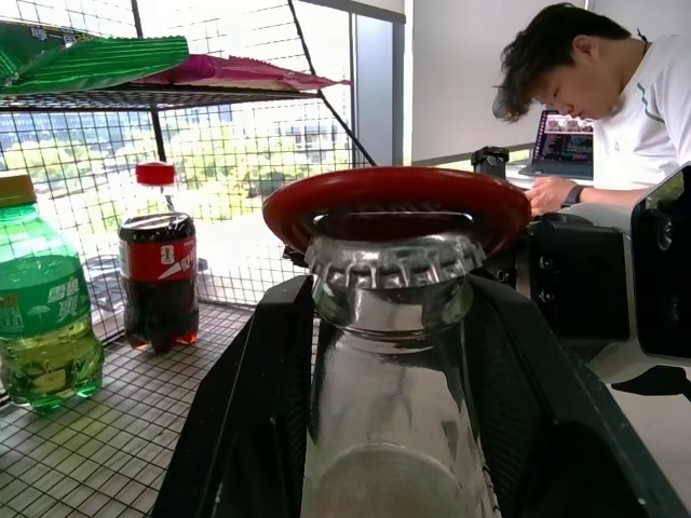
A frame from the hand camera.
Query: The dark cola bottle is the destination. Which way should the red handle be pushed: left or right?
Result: Left.
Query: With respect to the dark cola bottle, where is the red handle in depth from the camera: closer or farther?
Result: Closer.
